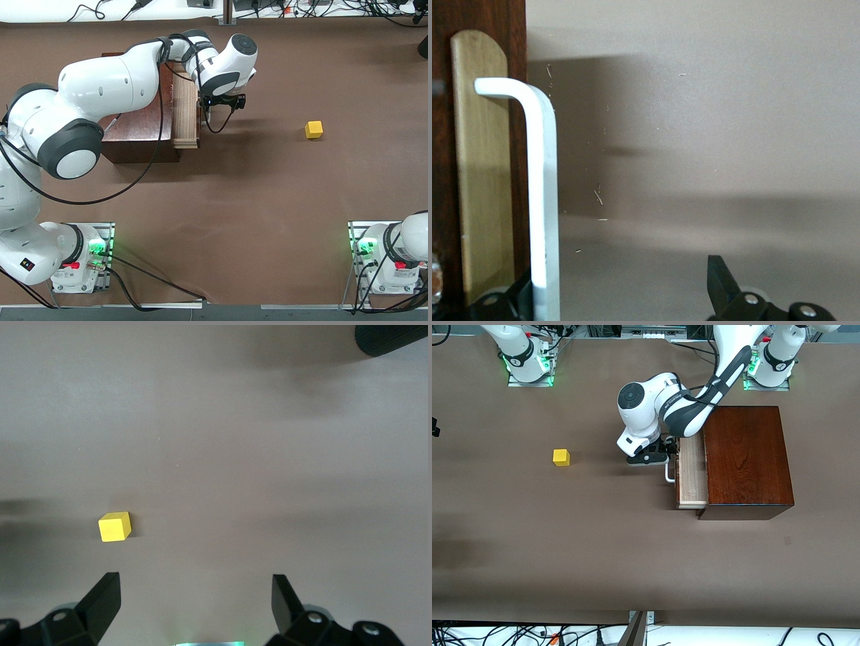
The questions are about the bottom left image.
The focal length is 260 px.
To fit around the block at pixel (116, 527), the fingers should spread seven centimetres.
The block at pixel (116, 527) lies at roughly fifty-four centimetres from the camera.
